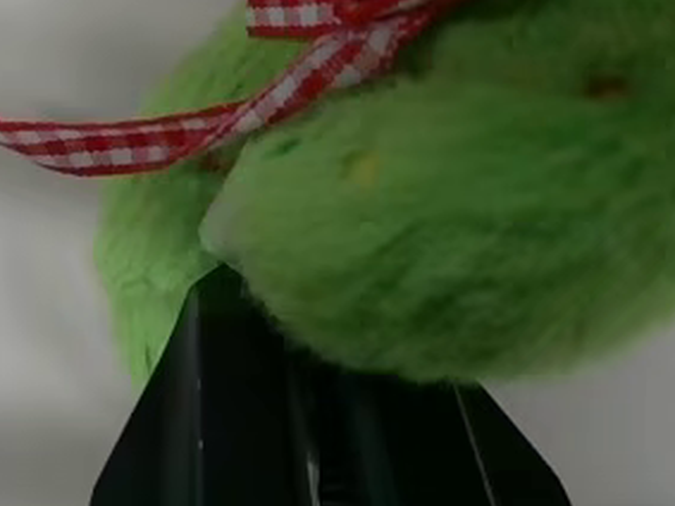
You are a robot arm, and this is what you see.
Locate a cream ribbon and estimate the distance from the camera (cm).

I don't see the cream ribbon anywhere in the frame.

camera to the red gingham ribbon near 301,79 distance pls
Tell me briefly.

About 7.1 centimeters.

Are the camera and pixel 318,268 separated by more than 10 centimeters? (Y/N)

N.

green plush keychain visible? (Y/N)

Y.

